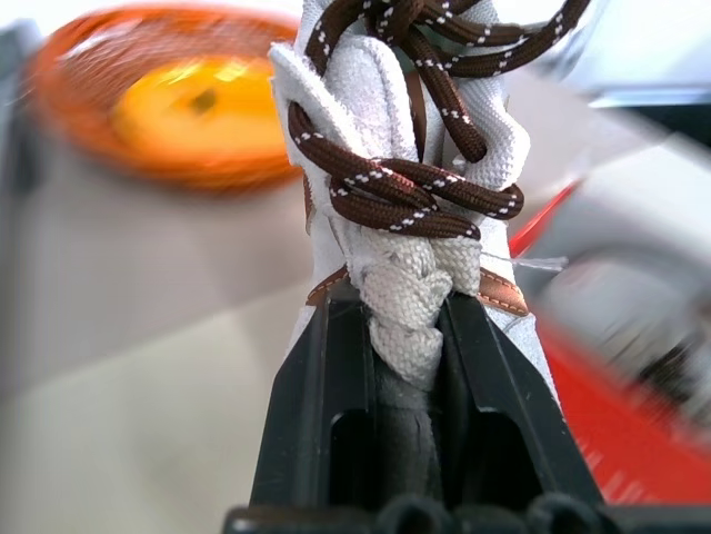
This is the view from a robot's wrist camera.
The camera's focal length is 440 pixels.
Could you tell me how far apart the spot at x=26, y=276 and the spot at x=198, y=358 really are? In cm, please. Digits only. 12.2
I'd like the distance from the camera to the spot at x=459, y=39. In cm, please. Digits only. 8.4
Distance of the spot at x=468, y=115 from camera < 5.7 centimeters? nope
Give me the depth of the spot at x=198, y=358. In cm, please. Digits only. 25.0
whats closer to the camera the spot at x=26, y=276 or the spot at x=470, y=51 spot at x=470, y=51
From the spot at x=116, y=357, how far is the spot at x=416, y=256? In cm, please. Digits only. 22.6
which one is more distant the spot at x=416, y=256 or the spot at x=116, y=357 spot at x=116, y=357
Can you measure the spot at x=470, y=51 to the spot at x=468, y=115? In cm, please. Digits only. 1.3
